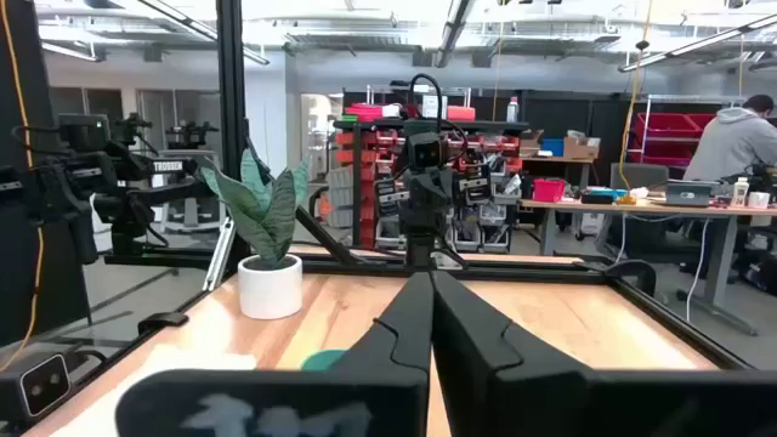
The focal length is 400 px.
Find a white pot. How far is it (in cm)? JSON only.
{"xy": [268, 287], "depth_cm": 58.4}
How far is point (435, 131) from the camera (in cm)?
65.7
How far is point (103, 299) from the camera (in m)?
2.786
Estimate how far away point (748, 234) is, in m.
3.374
